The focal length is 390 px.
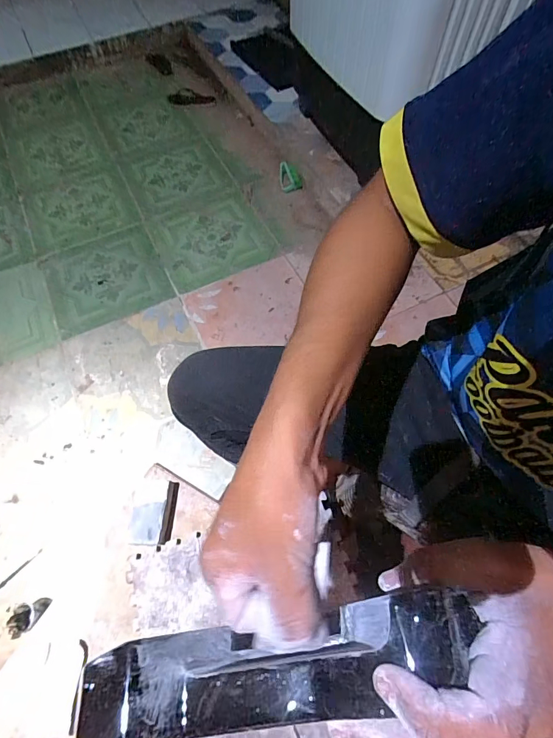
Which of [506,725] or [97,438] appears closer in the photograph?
[506,725]

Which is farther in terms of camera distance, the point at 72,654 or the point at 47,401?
the point at 47,401

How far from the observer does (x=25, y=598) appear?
0.888m

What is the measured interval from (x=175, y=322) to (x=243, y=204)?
1.938 feet

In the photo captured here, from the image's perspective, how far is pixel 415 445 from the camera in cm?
47.7

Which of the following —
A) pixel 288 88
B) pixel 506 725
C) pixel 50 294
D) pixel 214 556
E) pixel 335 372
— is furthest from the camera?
pixel 288 88

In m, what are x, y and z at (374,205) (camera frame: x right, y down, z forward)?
(0.082, -0.137, 0.323)

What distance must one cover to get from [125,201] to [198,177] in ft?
0.980

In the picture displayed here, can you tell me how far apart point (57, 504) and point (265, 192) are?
126.4cm

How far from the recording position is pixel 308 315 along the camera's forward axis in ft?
0.897

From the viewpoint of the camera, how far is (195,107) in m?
1.685

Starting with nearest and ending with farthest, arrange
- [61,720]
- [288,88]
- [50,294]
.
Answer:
[61,720] < [50,294] < [288,88]

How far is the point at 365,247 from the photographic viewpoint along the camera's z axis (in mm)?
300

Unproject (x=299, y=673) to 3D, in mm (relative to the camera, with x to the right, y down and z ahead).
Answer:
(11, 148, 187)

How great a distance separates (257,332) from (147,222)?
0.614m

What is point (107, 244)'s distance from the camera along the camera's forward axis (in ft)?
4.436

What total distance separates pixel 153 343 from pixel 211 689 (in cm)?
108.4

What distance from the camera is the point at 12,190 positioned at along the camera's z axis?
58.53 inches

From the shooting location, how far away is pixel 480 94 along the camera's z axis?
23.1 centimetres

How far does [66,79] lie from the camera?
5.582 ft

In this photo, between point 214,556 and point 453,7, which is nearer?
point 214,556

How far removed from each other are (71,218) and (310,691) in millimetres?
1627

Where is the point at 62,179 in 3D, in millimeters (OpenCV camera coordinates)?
(-819, -725, 1476)
